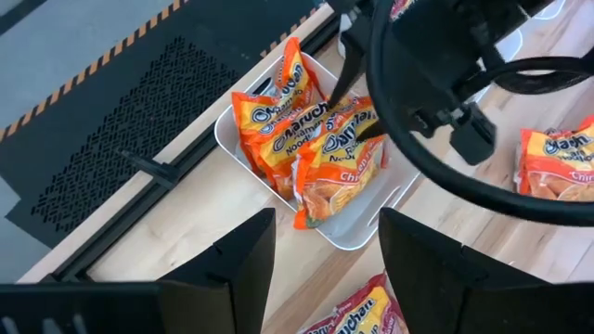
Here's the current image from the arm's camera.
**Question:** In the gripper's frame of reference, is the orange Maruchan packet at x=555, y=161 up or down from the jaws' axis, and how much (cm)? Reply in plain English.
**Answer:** The gripper should go 6.2 cm down.

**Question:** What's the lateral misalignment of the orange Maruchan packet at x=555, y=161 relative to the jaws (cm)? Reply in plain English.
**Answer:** 30.9 cm to the right, approximately.

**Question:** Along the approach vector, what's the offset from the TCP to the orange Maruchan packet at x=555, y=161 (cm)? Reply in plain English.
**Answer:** The orange Maruchan packet at x=555, y=161: 25.8 cm.

